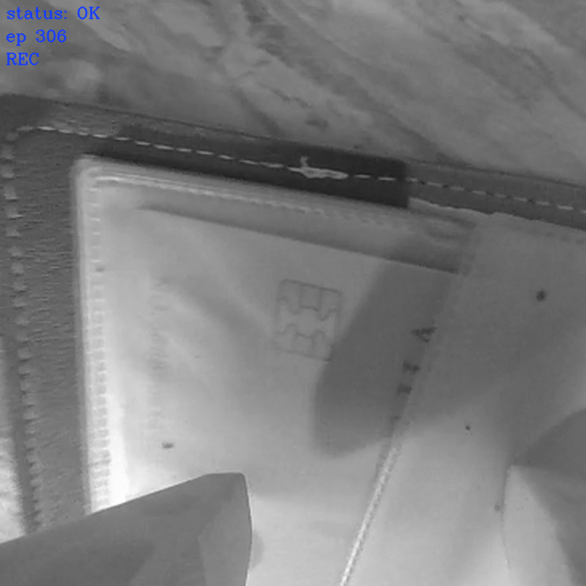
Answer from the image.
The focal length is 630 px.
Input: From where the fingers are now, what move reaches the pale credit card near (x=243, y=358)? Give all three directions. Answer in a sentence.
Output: In the tool frame, the pale credit card near (x=243, y=358) is offset from the fingertips by 2.2 centimeters to the left, 1.5 centimeters up and 1.5 centimeters forward.
